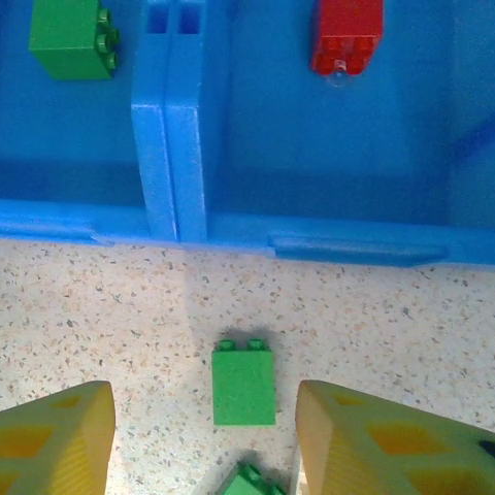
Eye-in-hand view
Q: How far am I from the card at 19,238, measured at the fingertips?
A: no card visible
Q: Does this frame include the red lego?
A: yes
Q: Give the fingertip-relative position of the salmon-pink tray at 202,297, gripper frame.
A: not visible
